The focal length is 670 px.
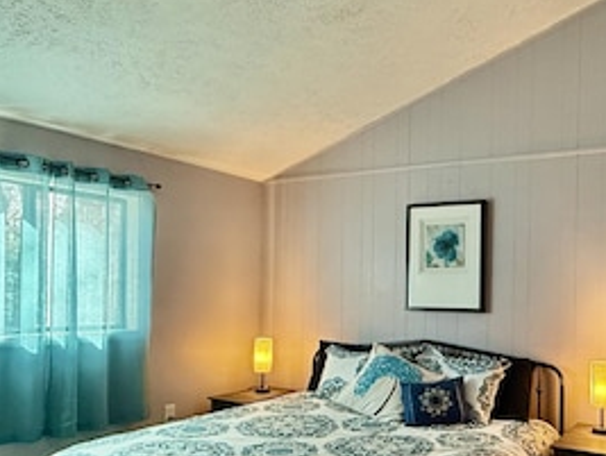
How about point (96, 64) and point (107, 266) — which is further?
point (107, 266)

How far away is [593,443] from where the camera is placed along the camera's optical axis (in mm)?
2981

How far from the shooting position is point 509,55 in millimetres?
3933

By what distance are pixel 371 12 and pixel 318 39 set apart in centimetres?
31

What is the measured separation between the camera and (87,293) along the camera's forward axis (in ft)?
13.3

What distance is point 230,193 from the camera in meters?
4.98

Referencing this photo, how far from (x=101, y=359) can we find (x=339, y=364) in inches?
53.4

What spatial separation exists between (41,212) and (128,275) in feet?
2.05

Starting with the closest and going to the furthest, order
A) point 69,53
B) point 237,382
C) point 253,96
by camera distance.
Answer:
point 69,53 < point 253,96 < point 237,382

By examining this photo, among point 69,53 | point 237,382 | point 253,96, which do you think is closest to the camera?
point 69,53

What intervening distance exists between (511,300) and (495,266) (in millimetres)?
229

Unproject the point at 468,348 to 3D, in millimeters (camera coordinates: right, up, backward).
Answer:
(1013, -732, -3878)

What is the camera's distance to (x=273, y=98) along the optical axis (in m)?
4.05

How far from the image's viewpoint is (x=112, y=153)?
14.1 ft

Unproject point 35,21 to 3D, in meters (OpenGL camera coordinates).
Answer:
(-1.06, 0.83, -3.12)

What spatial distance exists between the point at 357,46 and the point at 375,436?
2028 millimetres

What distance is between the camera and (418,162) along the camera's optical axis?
168 inches

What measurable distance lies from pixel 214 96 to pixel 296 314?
1.73m

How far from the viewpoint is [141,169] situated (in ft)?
14.6

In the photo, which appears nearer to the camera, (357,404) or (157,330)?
(357,404)

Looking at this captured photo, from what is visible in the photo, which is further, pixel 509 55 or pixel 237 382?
pixel 237 382

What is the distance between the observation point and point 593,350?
3.38 meters

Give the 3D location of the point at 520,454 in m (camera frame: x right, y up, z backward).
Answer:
(0.98, -1.02, -2.78)
